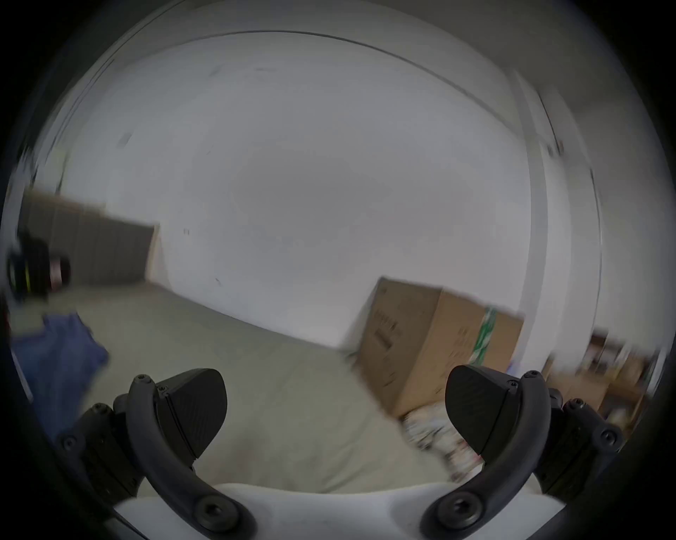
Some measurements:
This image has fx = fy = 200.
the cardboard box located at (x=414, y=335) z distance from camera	62.1 cm
